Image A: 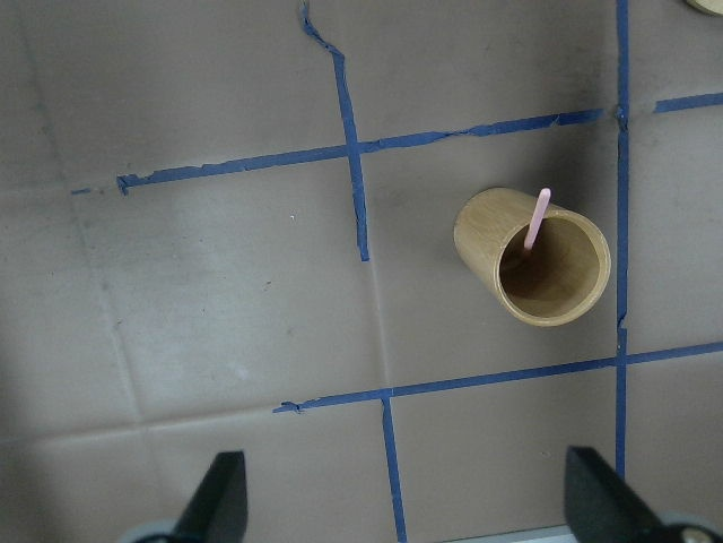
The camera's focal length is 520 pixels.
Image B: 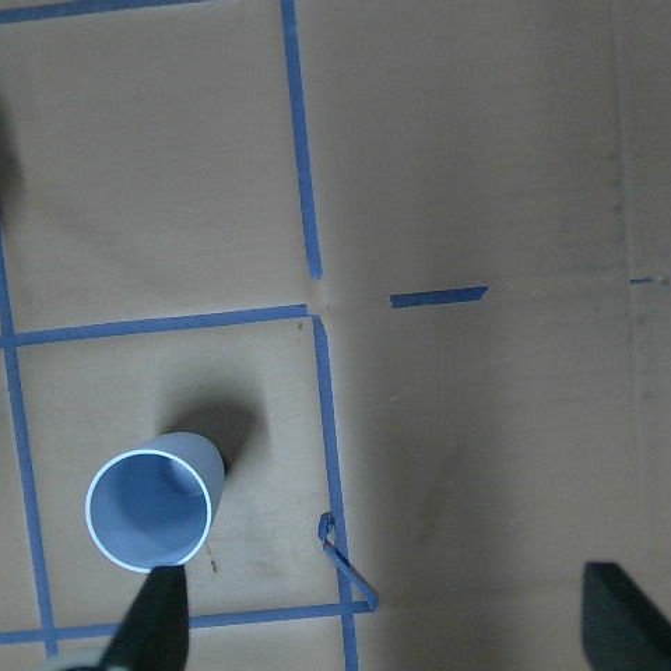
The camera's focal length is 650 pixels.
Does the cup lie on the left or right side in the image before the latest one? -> Right
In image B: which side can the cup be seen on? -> Left
